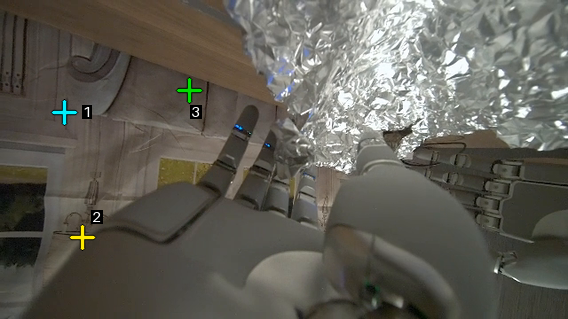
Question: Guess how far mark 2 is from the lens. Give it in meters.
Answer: 0.400

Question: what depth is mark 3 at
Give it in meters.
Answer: 0.466

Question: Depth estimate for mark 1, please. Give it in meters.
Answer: 0.384

